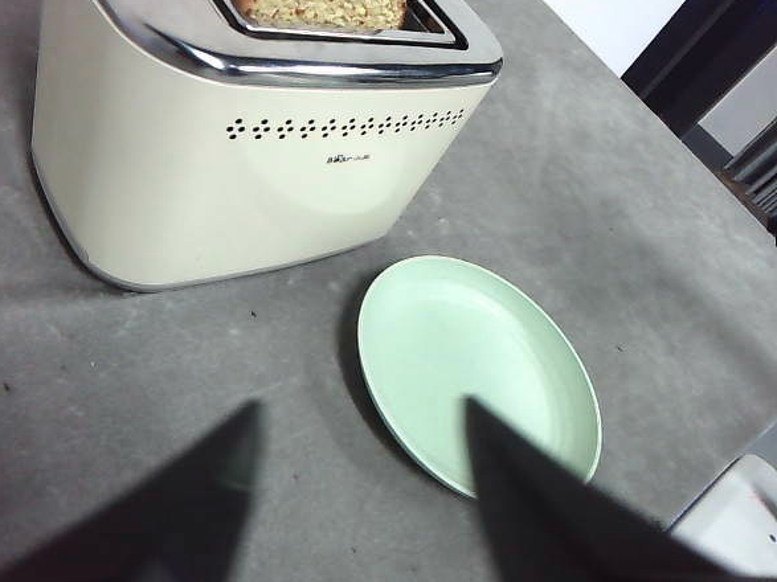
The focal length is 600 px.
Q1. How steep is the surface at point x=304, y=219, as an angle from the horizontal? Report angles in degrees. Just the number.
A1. 89

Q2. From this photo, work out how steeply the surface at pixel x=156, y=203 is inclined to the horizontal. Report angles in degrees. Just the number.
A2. 88

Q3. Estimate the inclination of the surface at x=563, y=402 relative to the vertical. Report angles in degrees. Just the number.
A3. 63

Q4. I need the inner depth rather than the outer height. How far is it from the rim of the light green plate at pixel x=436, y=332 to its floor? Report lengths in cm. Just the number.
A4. 2

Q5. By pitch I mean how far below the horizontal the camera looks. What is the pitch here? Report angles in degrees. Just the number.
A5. 43

